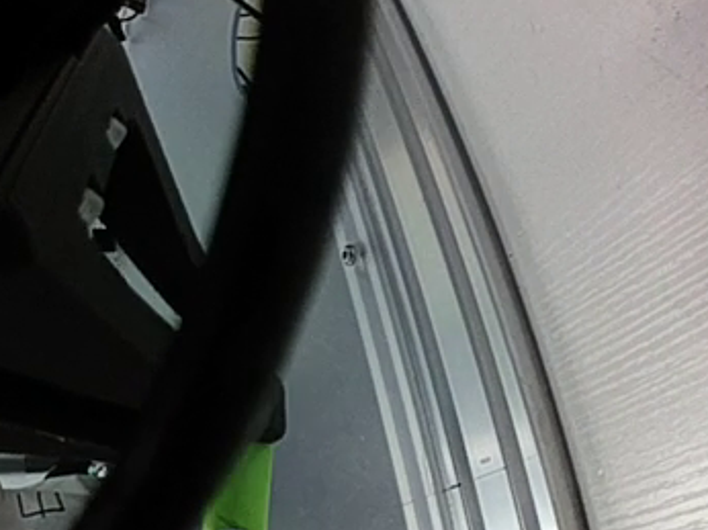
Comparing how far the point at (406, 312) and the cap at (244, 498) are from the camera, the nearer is the cap at (244, 498).
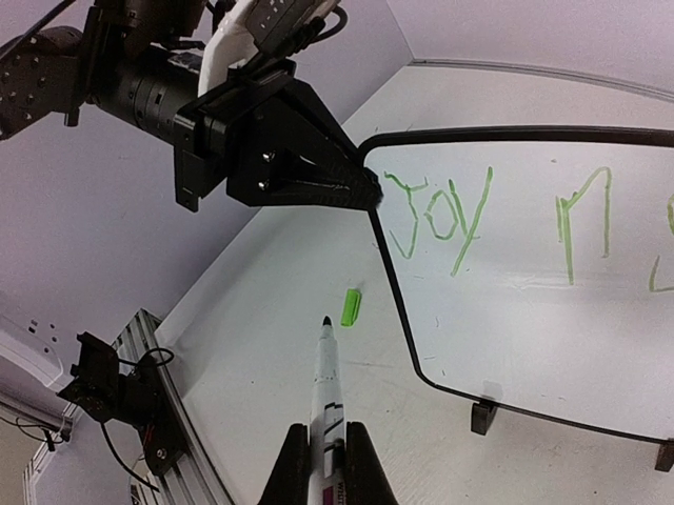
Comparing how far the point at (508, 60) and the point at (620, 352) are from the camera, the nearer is the point at (620, 352).
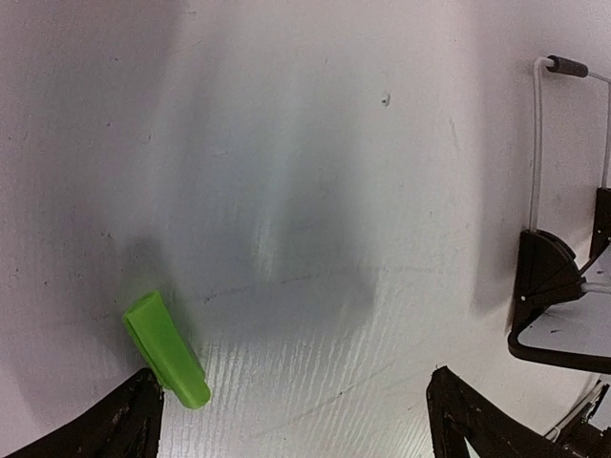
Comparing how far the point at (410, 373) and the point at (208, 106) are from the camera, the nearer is the point at (208, 106).
